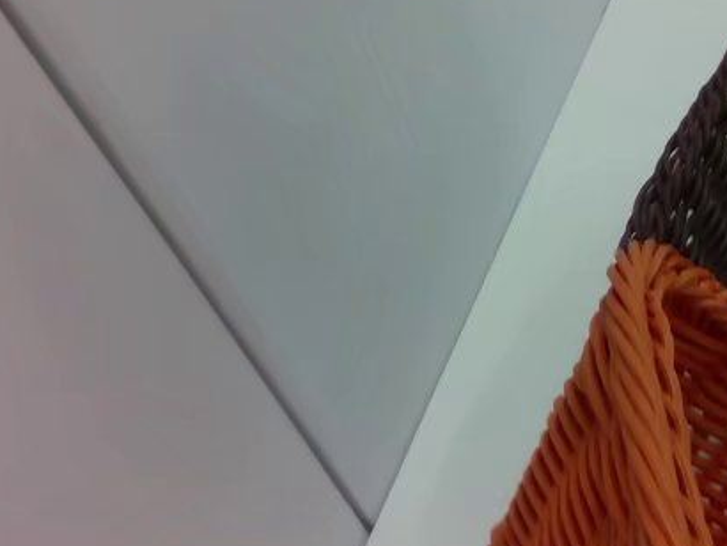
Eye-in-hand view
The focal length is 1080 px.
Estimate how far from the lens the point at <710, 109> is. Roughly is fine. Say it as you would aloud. fifty-two centimetres
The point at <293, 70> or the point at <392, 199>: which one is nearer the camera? the point at <293, 70>
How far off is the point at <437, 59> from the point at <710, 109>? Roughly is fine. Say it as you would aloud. fifteen centimetres
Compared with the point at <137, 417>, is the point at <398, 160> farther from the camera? yes
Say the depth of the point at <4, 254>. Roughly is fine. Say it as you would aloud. thirty-six centimetres
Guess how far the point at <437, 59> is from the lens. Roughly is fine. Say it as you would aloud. fifty-eight centimetres
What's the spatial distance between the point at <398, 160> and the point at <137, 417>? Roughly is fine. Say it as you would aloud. twenty-one centimetres
